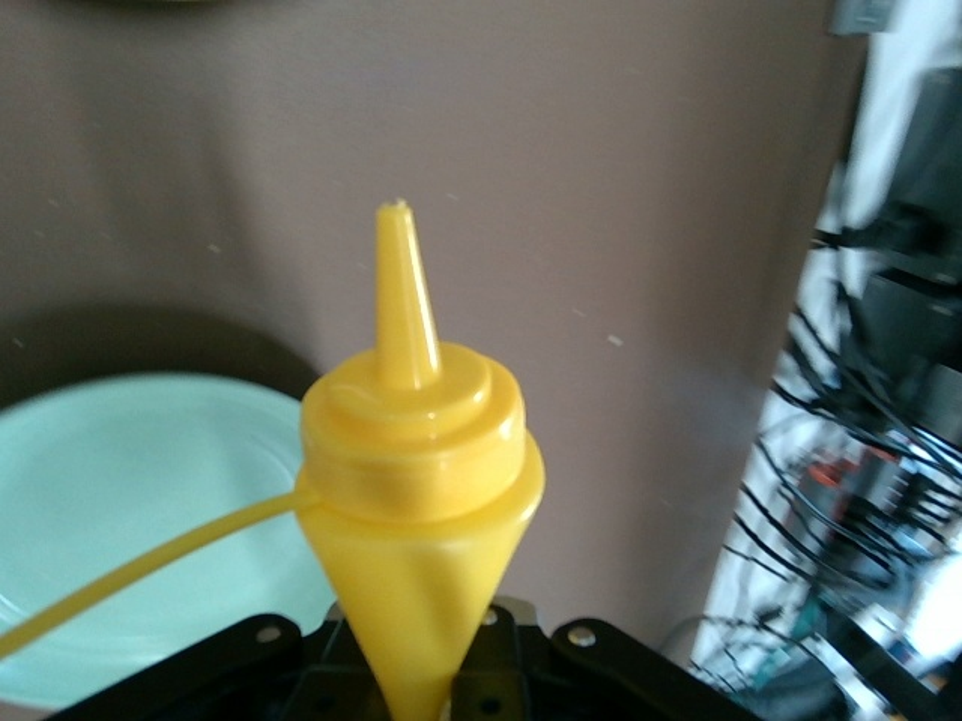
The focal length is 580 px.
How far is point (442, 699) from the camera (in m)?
0.107
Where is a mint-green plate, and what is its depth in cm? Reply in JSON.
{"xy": [117, 464], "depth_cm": 25.0}
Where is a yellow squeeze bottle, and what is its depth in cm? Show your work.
Location: (423, 473)
Opposite edges: (302, 423), (533, 514)
Apparent size = √((533 − 302)² + (514 − 423)²) = 248 px
True size ≈ 4.5 cm
Depth = focal length × true size ÷ apparent size = 580 × 4.5 ÷ 248 = 10.5 cm
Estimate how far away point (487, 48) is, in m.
0.239
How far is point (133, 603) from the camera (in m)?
0.289
